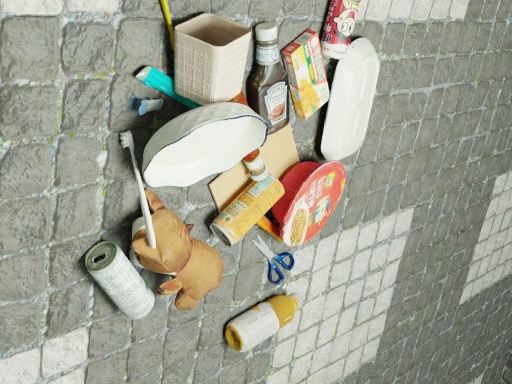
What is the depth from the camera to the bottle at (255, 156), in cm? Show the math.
Edge pixels: (234, 96), (260, 181)
True size across the line of sight: about 15.2 cm
Size in pixels = sqrt((260 - 234)^2 + (181 - 96)^2) = 89 px
Focal length: about 640 px
Distance = focal length * true size / size in pixels = 640 * 15.2 / 89 = 109.3 cm
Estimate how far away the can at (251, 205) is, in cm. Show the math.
Edge pixels: (277, 179), (218, 238)
True size across the line of sight: about 15.1 cm
Size in pixels = sqrt((277 - 218)^2 + (238 - 179)^2) = 83 px
Distance = focal length * true size / size in pixels = 640 * 15.1 / 83 = 116.4 cm
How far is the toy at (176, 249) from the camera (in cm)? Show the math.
Edge pixels: (145, 190), (223, 271)
True size across the line of sight: about 18.3 cm
Size in pixels = sqrt((223 - 145)^2 + (271 - 190)^2) = 112 px
Distance = focal length * true size / size in pixels = 640 * 18.3 / 112 = 104.6 cm
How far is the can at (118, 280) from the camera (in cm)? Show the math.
Edge pixels: (92, 245), (147, 315)
True size across the line of sight: about 14.0 cm
Size in pixels = sqrt((147 - 92)^2 + (315 - 245)^2) = 89 px
Distance = focal length * true size / size in pixels = 640 * 14.0 / 89 = 100.7 cm
